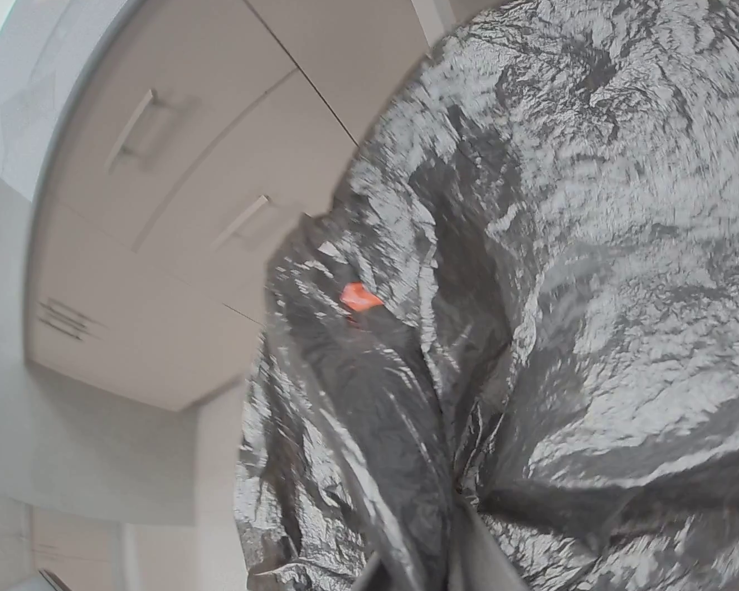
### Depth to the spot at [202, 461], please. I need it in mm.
986

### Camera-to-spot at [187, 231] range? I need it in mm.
498

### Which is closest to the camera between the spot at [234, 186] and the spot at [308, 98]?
spot at [308, 98]

